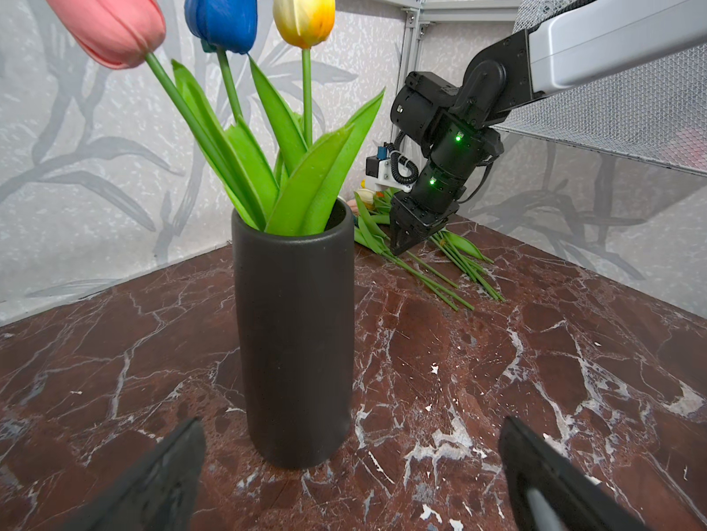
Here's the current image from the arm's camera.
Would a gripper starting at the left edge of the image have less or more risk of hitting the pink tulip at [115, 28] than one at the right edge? More
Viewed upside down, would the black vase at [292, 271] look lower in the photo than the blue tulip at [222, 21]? No
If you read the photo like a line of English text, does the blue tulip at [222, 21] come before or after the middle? Before
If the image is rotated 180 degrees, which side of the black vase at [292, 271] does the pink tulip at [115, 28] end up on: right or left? Right
